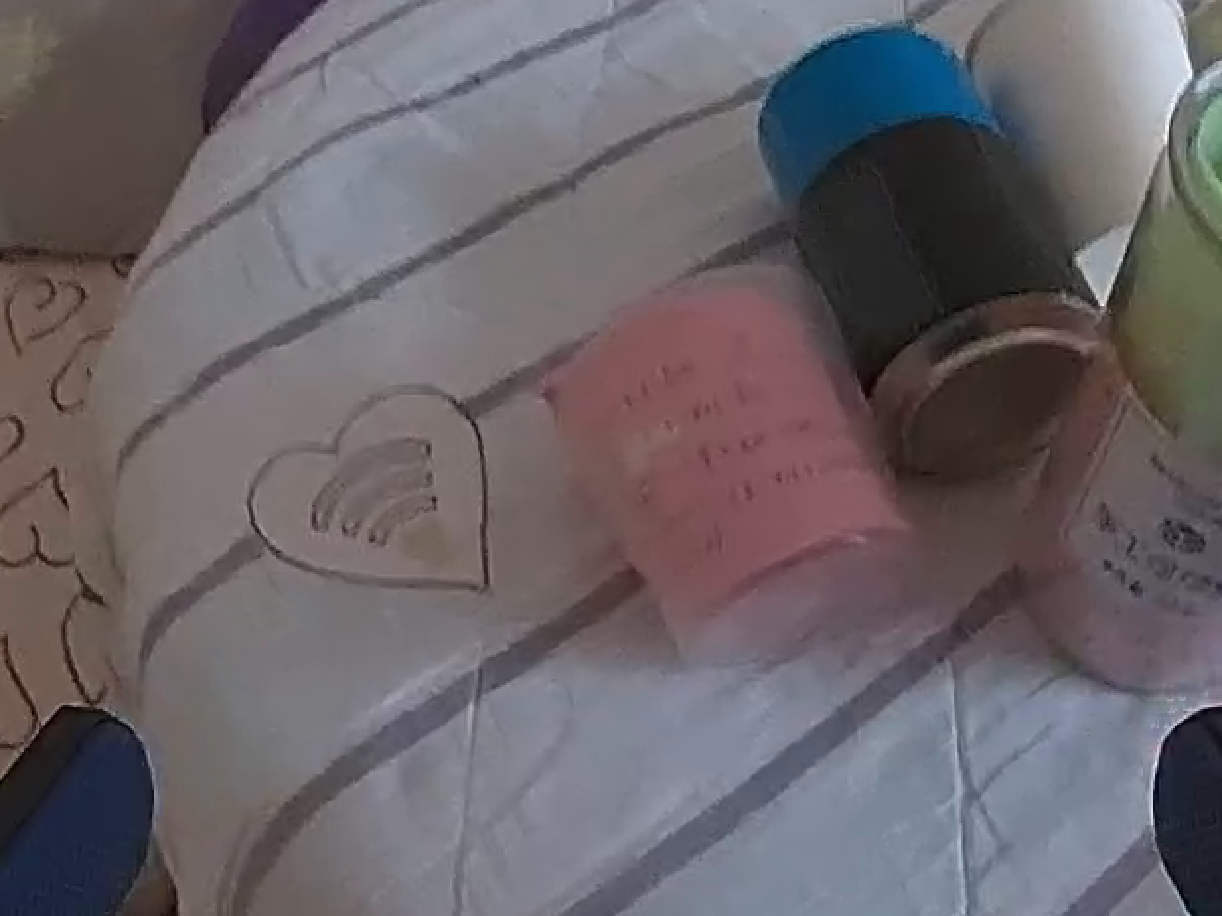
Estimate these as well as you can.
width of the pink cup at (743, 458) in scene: 5.9 cm.
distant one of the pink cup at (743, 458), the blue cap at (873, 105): The blue cap.
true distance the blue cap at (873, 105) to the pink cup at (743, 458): 11.4 cm.
